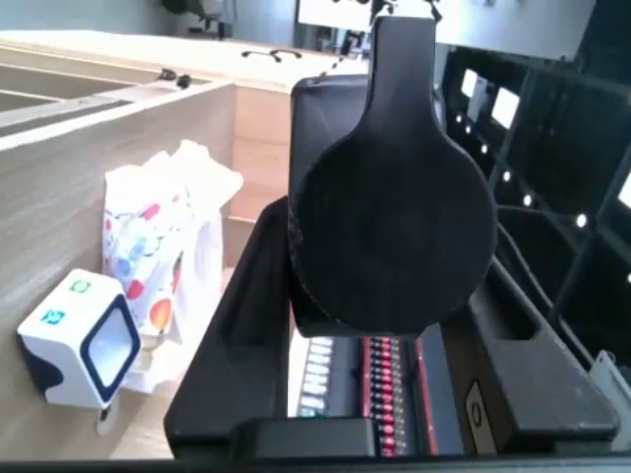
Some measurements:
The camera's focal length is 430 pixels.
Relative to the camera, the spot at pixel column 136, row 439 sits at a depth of 65 centimeters.
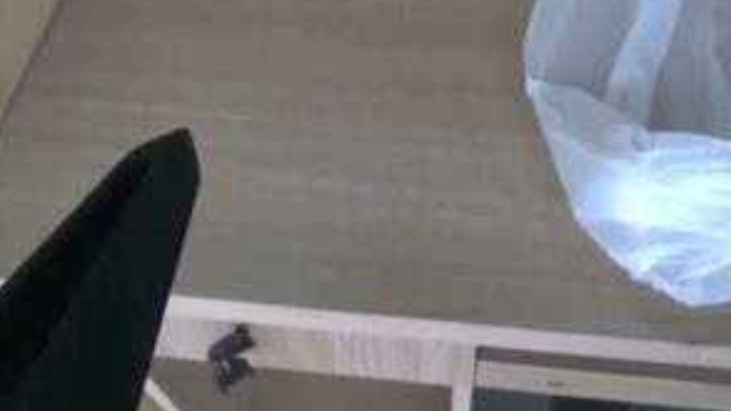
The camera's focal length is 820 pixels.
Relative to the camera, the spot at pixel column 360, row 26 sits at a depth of 57 centimeters.
